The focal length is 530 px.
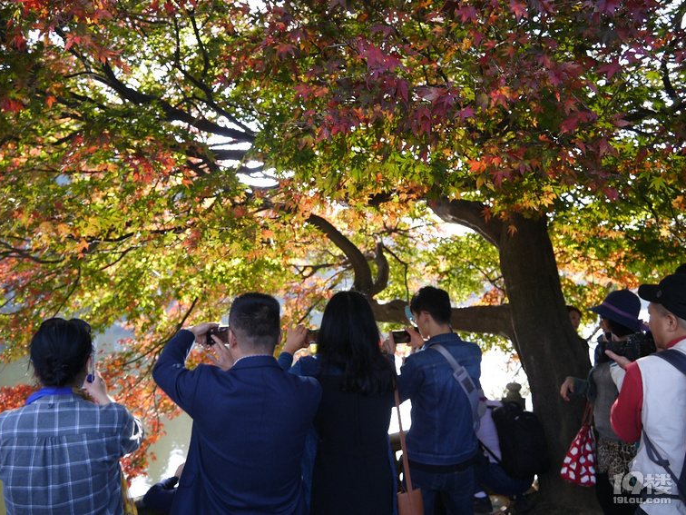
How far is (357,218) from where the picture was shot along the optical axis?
6.62 meters

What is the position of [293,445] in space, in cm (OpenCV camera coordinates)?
(-20, 74, 209)

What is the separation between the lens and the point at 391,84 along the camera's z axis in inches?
119

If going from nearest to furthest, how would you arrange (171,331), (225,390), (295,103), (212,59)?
(225,390)
(295,103)
(212,59)
(171,331)

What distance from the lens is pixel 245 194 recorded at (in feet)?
18.6

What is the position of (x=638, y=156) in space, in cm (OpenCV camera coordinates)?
(247, -84, 441)

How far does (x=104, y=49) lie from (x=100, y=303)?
499 cm

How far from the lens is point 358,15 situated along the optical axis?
14.6 ft

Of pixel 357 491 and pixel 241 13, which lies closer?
pixel 357 491

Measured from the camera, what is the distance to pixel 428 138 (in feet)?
10.6

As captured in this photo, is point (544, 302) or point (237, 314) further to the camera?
point (544, 302)

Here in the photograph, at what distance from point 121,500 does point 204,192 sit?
3.08 m

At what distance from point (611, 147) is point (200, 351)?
323 inches

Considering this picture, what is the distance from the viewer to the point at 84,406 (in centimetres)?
199

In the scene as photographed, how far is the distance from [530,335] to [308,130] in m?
3.14

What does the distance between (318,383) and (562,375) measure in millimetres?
3729

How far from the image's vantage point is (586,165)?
12.1 feet

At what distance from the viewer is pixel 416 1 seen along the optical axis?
13.5 feet

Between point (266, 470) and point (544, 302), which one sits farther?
point (544, 302)

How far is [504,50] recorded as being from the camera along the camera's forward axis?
3.17m

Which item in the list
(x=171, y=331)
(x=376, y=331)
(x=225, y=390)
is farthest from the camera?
(x=171, y=331)

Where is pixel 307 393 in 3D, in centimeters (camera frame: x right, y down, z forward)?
(-14, 54, 211)

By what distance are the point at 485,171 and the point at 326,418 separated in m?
2.40
